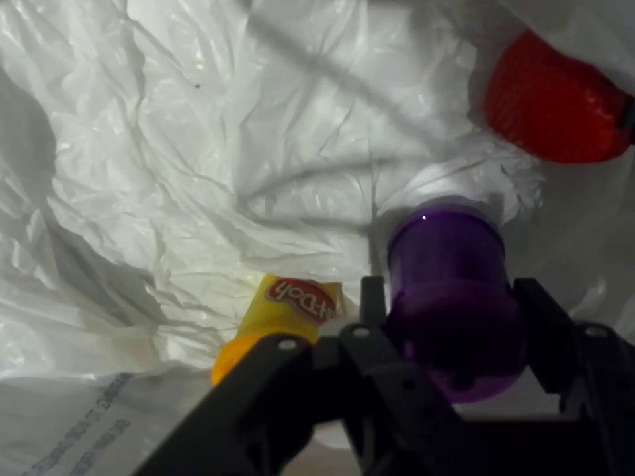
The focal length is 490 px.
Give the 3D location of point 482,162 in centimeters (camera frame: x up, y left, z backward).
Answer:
(2.9, -6.3, -17.9)

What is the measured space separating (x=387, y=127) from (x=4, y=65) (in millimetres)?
137

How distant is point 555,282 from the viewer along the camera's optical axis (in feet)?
0.63

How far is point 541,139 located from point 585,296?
0.07 meters

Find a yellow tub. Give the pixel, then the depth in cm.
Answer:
(276, 317), 20.3 cm

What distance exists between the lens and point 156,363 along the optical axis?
24.4 cm

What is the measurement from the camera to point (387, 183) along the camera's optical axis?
0.626ft

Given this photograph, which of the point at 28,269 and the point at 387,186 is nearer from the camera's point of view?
the point at 387,186

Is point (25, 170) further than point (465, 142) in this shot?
Yes

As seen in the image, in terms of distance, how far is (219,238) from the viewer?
0.719 feet

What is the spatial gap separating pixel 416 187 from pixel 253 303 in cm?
9.0

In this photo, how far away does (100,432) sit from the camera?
213 mm

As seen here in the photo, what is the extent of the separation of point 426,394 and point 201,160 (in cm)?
14.0

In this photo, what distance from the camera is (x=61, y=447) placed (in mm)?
203

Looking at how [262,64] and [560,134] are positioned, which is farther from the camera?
[262,64]

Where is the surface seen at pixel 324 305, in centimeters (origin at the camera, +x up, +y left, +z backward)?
(-3.0, -0.3, -21.8)

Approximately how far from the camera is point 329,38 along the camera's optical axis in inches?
6.41

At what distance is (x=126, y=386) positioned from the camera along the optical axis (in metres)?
0.23
